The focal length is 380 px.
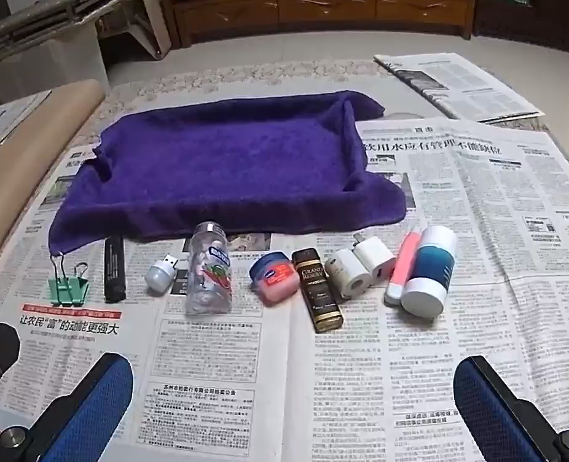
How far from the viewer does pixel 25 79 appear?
1.346 m

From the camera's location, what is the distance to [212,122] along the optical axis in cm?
51.3

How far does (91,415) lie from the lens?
8.0 centimetres

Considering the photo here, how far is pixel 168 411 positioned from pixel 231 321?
92 millimetres

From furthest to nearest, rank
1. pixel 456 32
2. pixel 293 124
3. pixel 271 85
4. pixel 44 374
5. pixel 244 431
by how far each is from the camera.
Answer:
pixel 456 32, pixel 271 85, pixel 293 124, pixel 44 374, pixel 244 431

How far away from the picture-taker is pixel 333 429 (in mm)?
237

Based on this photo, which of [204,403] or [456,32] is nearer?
[204,403]

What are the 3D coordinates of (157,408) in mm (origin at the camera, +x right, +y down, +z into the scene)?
(-98, 135, 256)

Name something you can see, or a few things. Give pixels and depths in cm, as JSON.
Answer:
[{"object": "newspaper-covered table", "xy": [409, 414], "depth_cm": 23.7}, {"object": "purple towel-lined tray", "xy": [225, 162], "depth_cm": 45.1}, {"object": "blue-and-white plastic bottle", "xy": [431, 279], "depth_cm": 27.3}]

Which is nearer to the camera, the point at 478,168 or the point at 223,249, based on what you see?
the point at 223,249

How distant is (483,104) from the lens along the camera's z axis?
1.703 feet

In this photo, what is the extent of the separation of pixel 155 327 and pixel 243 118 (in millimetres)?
316

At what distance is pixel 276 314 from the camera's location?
0.307 m

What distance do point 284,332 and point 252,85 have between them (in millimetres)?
462

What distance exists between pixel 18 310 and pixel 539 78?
7.399 feet

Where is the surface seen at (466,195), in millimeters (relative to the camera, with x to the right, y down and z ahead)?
(199, -41, 382)

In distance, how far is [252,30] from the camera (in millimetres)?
2033

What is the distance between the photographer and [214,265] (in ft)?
1.022
